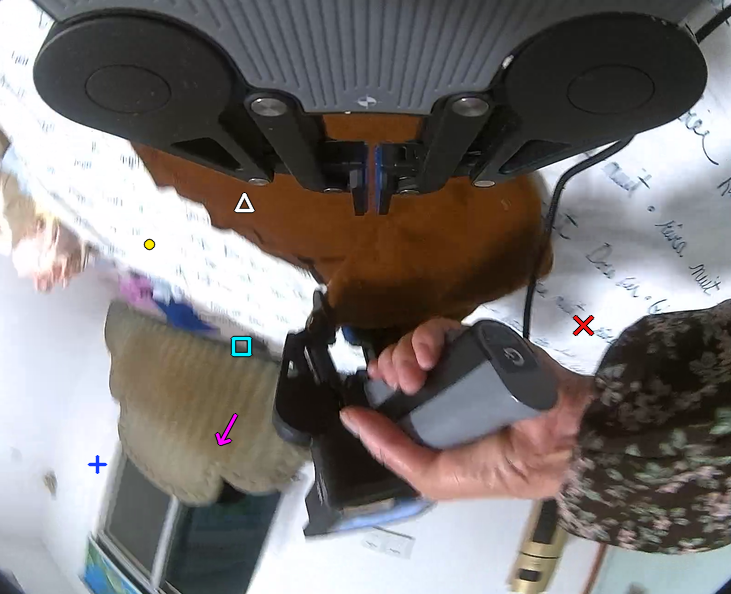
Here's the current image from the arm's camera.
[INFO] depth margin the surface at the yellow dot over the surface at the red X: 0.22 metres
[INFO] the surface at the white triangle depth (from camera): 0.33 metres
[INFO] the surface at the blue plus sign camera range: 1.36 metres
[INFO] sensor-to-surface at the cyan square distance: 1.36 metres
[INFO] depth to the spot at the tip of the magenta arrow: 1.24 metres
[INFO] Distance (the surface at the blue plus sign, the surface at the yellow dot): 1.80 metres
